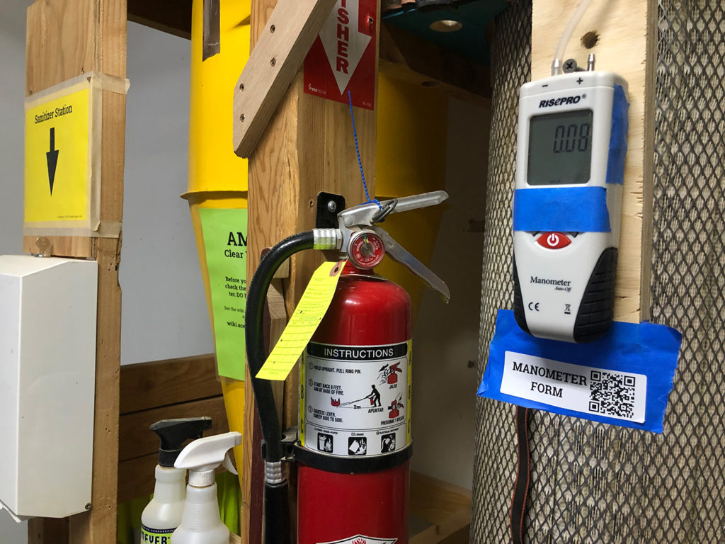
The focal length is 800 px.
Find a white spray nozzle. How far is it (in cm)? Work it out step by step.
Position in the image: (207, 457)
Edge pixels: (188, 473), (240, 433)
Size in the image = √((240 − 188)² + (473 − 433)²) = 66 px
True size ≈ 7.0 cm
Distance from the camera = focal length × true size ÷ size in the image = 800 × 7.0 ÷ 66 = 84.8 cm
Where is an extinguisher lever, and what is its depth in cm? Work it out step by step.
Position in the image: (386, 208)
Edge pixels: (338, 219), (447, 193)
Size in the image = √((447 − 338)² + (219 − 193)²) = 112 px
True size ≈ 11.3 cm
Distance from the camera = focal length × true size ÷ size in the image = 800 × 11.3 ÷ 112 = 80.7 cm
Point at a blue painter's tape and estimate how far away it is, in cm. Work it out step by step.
Position in the image: (586, 358)
Edge pixels: (486, 366), (673, 375)
Size in the image = √((673 − 486)² + (375 − 366)²) = 187 px
True size ≈ 13.7 cm
Distance from the camera = focal length × true size ÷ size in the image = 800 × 13.7 ÷ 187 = 58.6 cm
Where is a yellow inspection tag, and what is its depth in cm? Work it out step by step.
Position in the image: (303, 323)
Edge pixels: (271, 378), (340, 261)
Size in the image = √((340 − 271)² + (378 − 261)²) = 136 px
True size ≈ 12.9 cm
Distance from the camera = focal length × true size ÷ size in the image = 800 × 12.9 ÷ 136 = 75.9 cm
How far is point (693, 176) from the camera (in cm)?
75.4
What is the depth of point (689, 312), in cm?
76.1
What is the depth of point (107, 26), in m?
1.01
